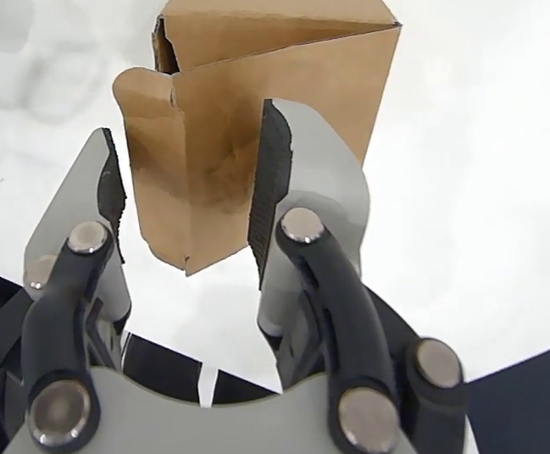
Input: How far back from the lens is the surface at (79, 76)?
Output: 22.5 cm.
Input: whether the surface at (213, 218) is farther from the viewer than the surface at (460, 311)
(Y/N)
Output: N.
Input: Depth of the surface at (409, 99) from the viewer?
Output: 24.1 cm.
Input: How far away does the surface at (47, 337) sit from the point where this was shot?
Output: 6.7 cm.
Input: What's the depth of the surface at (241, 75) in this frame?
Output: 10.8 cm.
Input: Please report the distance between the lens and the surface at (101, 10).
Output: 19.6 cm.
Input: how far is it the surface at (409, 99) to the surface at (213, 218)
Output: 16.0 cm.
Input: How far does the surface at (241, 75) sit from the surface at (460, 311)?
Output: 36.3 cm.
